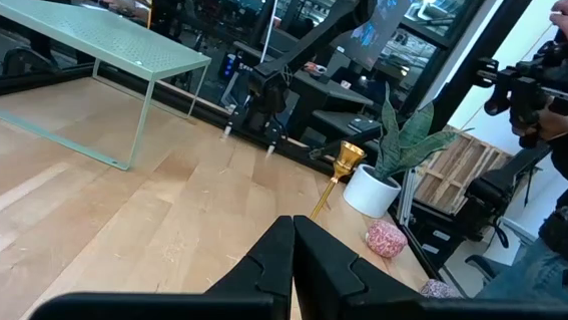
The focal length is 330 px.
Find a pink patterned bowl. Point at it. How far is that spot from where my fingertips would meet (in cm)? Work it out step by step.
Where the fingertips would meet: pixel (290, 229), depth ≈ 11.0 cm
Pink patterned bowl: pixel (385, 239), depth ≈ 51.8 cm
Forward = object depth - fingertip depth = 51.8 - 11.0 = 40.8 cm
Right of the fingertips ≈ 19.0 cm
Down from the fingertips ≈ 8.7 cm
Total distance = √(forward² + right² + down²) = √(40.8² + 19.0² + 8.7²) = 45.8 cm
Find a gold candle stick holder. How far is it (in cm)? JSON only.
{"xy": [352, 153], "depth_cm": 45.0}
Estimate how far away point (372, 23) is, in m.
1.17
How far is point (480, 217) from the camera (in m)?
0.76
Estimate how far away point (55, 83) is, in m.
0.57
